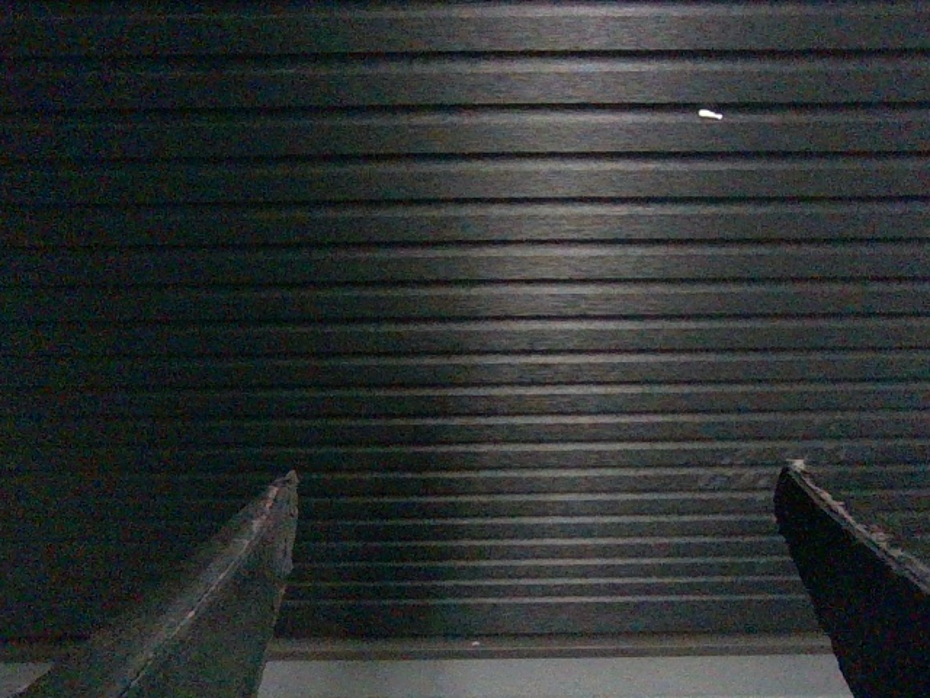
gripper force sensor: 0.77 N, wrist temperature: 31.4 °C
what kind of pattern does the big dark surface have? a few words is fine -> horizontal ridges or slats
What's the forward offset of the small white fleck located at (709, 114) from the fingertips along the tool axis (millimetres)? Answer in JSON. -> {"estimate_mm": 219}
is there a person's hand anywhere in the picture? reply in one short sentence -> no, there's no hand in view.
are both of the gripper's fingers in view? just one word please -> yes
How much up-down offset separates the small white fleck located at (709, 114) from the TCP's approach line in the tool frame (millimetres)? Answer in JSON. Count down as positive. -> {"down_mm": -33}
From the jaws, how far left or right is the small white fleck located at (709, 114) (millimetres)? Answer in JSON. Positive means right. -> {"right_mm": 96}
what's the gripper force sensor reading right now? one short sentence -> the gripper force sensor reads 0.77 N.
